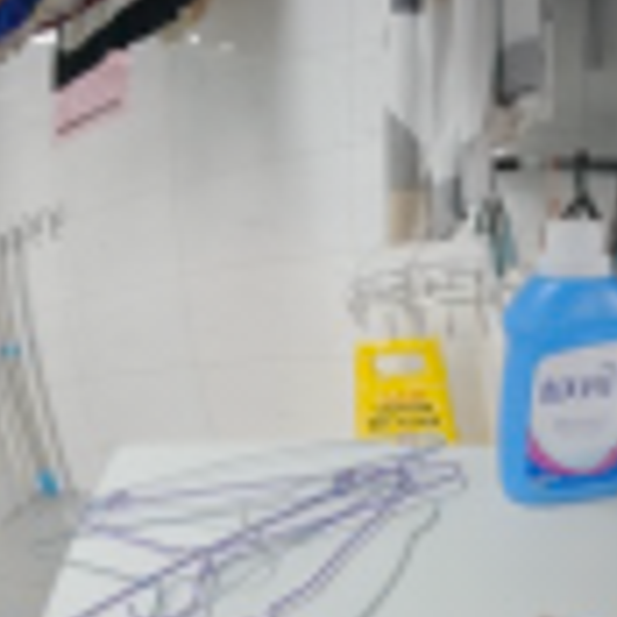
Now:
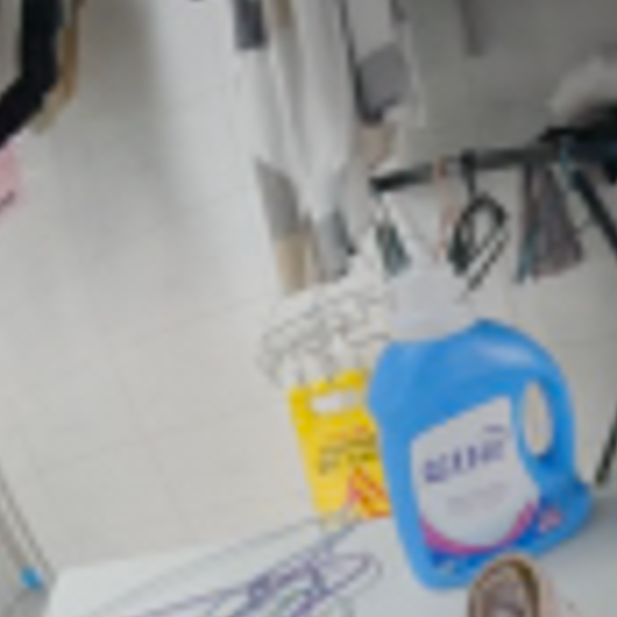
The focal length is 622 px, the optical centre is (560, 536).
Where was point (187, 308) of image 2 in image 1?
[269, 248]
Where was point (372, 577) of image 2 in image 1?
[458, 487]
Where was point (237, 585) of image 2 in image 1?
[321, 473]
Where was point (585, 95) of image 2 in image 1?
out of view
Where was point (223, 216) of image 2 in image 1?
[323, 167]
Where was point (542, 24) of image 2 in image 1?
out of view
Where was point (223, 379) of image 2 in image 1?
[289, 324]
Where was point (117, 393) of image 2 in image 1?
[180, 316]
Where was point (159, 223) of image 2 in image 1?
[259, 161]
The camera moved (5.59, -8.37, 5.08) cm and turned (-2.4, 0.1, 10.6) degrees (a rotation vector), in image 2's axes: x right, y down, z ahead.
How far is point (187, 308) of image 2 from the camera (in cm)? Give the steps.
In image 1: (269, 248)
Lens distortion: too large to triangulate
Depth by eye ≈ 138.7 cm
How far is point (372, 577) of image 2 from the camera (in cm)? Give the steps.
In image 1: (458, 487)
Lens distortion: too large to triangulate
Depth by eye ≈ 49.4 cm
